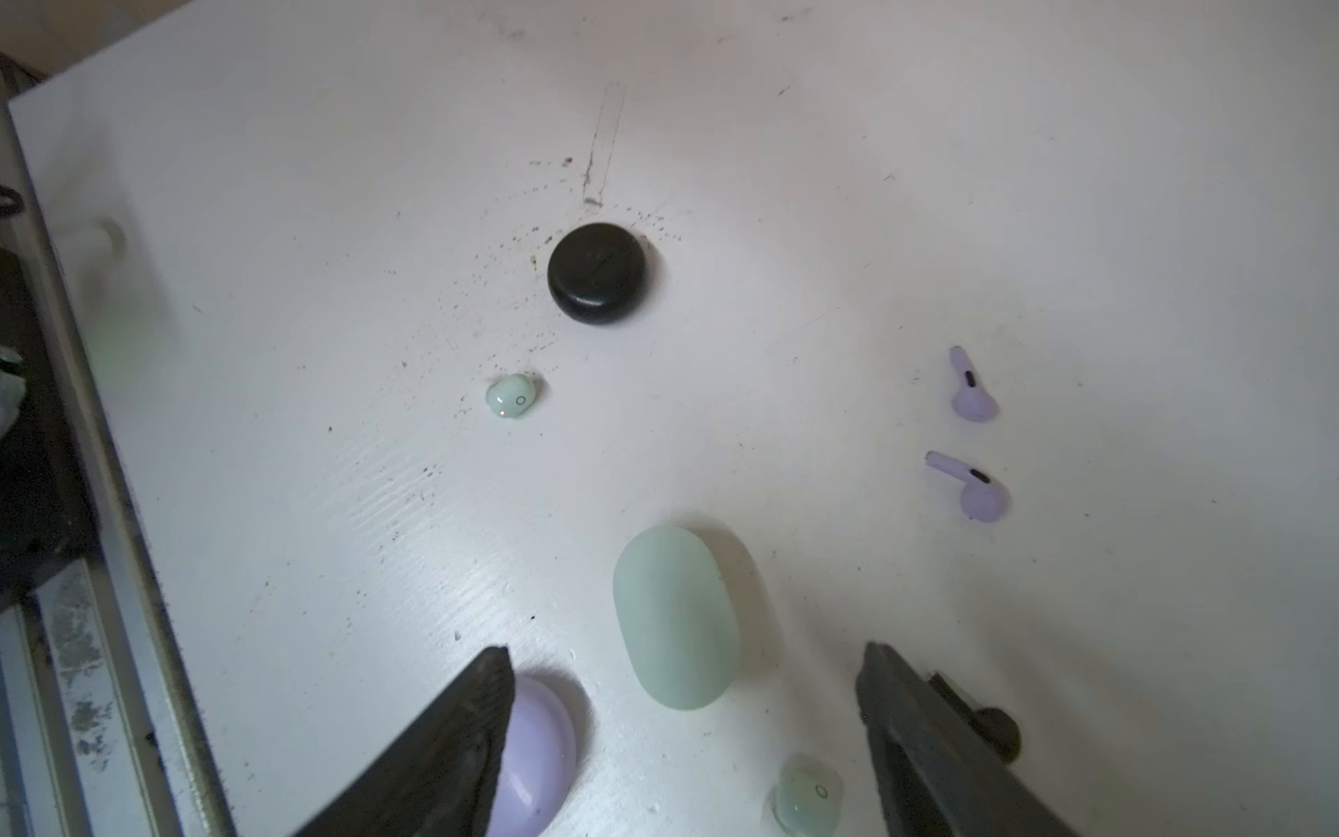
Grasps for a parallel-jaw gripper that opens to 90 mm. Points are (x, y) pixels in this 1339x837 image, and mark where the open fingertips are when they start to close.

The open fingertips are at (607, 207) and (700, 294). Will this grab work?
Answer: No

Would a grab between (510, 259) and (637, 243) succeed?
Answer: No

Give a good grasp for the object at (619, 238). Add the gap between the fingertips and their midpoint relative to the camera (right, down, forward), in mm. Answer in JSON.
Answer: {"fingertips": [[536, 312], [666, 256]], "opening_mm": 70, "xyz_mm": [-42, -57, 236]}

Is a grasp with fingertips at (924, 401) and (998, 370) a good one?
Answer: Yes

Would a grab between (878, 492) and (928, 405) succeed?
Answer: No

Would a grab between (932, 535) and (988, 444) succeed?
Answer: Yes

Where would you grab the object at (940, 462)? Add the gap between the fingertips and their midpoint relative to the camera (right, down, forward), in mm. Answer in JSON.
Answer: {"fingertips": [[937, 521], [983, 455]], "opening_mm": 34, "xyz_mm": [113, 32, 195]}

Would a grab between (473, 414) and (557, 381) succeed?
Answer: Yes

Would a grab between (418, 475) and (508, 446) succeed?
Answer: No

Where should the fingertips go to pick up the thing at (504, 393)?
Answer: [[501, 369], [533, 434]]

